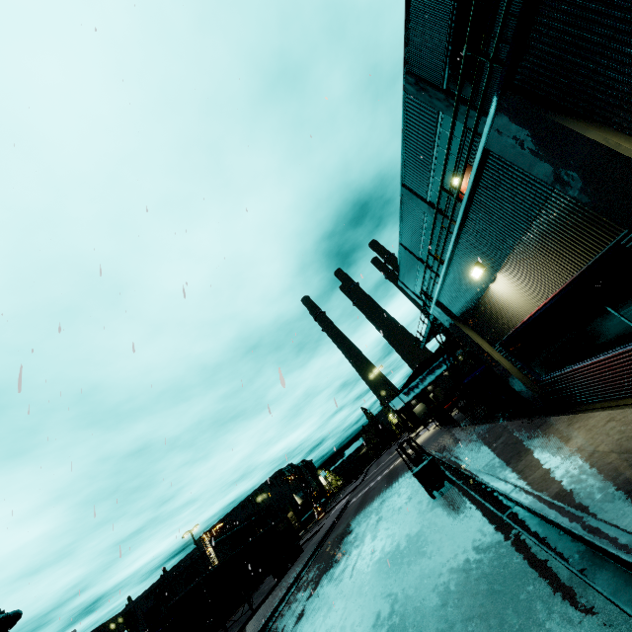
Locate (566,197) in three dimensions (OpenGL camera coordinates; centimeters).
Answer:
(396, 188, -500)

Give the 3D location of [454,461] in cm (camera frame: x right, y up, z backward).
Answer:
(605, -636, -1379)

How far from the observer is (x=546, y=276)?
6.50 meters

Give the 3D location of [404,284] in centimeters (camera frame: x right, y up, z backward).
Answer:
(1056, 372, -3775)

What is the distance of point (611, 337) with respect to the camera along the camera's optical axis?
636 centimetres

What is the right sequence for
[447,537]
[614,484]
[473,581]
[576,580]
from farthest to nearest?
[447,537] → [473,581] → [614,484] → [576,580]

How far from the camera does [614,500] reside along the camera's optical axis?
4355mm

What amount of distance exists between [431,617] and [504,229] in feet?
24.9

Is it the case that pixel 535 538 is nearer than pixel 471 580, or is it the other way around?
pixel 535 538

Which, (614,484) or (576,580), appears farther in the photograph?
(614,484)

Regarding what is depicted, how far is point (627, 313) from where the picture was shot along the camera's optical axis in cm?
569

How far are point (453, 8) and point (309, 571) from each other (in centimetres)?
2929

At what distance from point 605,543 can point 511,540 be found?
2.67 meters

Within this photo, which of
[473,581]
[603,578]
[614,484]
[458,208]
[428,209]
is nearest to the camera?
[603,578]

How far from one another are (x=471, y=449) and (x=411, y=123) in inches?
701

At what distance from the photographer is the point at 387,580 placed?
349 inches

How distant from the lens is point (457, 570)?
6504 millimetres

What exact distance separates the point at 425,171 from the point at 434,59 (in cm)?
663

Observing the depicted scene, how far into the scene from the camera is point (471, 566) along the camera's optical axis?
246 inches

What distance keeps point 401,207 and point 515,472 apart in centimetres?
2230

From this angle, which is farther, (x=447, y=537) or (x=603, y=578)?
(x=447, y=537)

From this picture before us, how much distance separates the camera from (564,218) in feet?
17.3

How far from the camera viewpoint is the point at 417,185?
2227 centimetres
